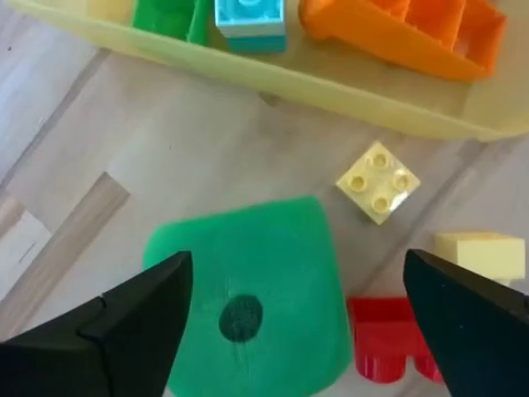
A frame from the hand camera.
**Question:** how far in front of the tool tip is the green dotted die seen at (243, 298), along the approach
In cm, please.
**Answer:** 1.4

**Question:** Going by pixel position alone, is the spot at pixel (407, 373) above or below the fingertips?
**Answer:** below

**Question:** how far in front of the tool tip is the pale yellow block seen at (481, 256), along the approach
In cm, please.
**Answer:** 5.7

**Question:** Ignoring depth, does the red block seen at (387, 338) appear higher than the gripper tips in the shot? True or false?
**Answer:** false

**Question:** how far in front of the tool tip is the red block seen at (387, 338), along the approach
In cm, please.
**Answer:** 4.7

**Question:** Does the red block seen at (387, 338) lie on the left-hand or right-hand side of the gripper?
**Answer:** right

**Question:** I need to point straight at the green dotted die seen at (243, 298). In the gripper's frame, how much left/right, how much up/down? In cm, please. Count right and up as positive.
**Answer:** -2.0, -2.3

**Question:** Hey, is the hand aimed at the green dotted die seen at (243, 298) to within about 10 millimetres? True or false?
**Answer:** false

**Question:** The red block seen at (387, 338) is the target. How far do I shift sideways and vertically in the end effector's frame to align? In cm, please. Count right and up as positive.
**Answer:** 4.9, -6.9

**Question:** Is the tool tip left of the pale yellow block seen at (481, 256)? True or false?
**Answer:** true

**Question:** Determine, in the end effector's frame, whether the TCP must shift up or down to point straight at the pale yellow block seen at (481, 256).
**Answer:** down

